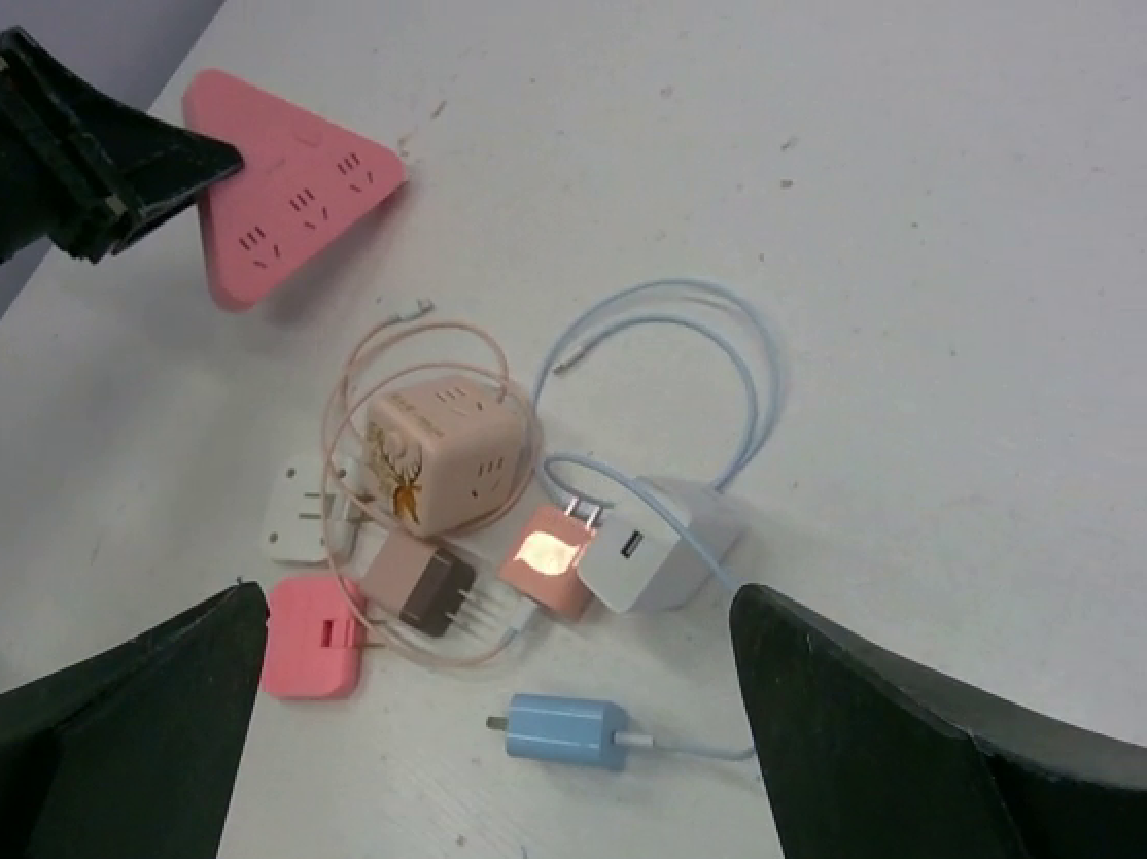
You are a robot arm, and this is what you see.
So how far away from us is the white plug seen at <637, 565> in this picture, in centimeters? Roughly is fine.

Somewhere near 33cm.

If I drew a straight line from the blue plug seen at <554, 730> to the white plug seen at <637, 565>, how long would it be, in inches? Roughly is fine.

Estimated: 3in.

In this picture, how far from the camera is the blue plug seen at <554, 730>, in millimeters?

Roughly 330mm from the viewpoint.

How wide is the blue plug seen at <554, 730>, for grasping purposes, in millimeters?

Somewhere near 26mm.

